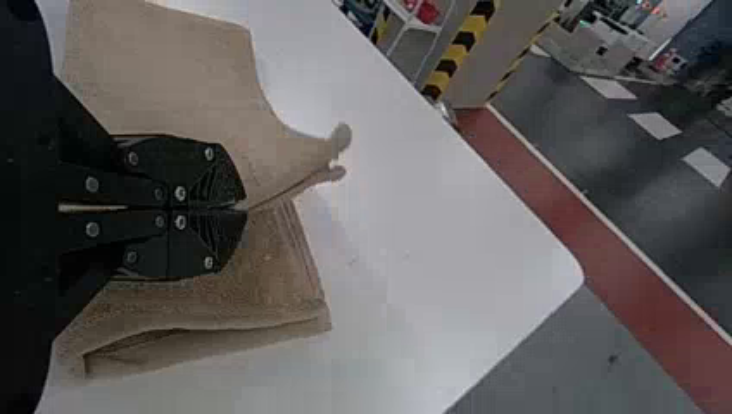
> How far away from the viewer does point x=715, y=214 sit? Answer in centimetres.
395.3 cm.
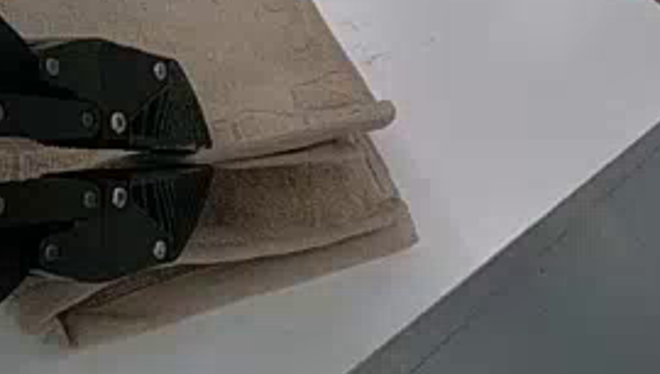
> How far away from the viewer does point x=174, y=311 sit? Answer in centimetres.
22.1 cm.
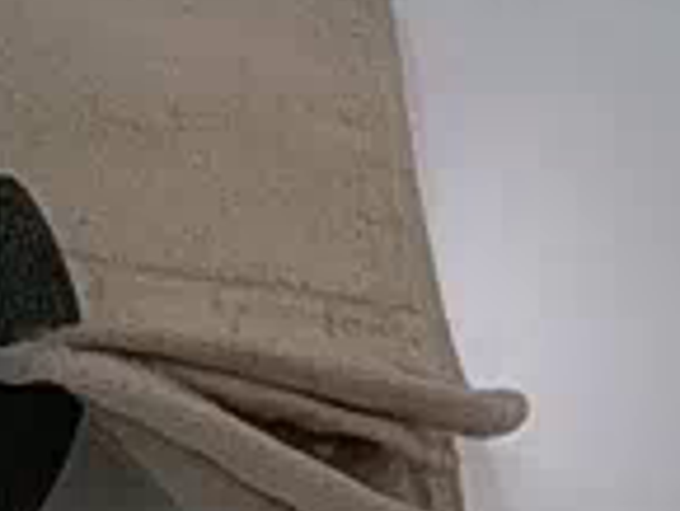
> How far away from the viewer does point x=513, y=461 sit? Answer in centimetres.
26.3 cm.
